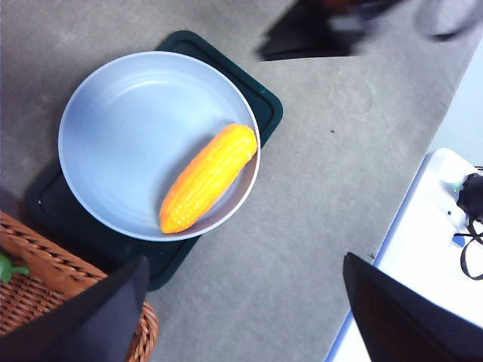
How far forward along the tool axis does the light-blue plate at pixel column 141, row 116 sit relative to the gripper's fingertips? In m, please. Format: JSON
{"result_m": 0.280}
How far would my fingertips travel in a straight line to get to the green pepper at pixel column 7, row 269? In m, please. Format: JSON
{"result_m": 0.269}
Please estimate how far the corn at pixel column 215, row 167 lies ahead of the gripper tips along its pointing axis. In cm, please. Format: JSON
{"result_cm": 22.8}
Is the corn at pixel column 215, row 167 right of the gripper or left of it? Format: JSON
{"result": "left"}
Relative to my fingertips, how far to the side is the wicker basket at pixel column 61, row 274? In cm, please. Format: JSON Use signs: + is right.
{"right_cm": -16.0}
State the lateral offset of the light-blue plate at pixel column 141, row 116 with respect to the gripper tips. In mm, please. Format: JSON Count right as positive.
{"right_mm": -119}
